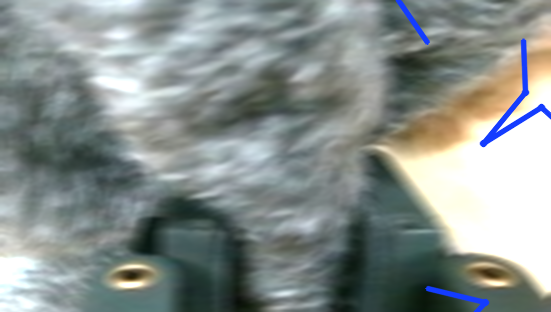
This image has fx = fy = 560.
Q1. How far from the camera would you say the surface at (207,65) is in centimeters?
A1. 6.9cm.

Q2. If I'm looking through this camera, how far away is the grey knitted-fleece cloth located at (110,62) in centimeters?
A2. 7.0cm.

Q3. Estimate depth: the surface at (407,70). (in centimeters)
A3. 9.0cm.

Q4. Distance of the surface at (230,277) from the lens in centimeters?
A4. 8.3cm.

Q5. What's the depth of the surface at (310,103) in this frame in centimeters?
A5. 7.3cm.

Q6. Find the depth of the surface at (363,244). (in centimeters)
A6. 8.2cm.

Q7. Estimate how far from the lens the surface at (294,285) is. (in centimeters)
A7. 8.2cm.

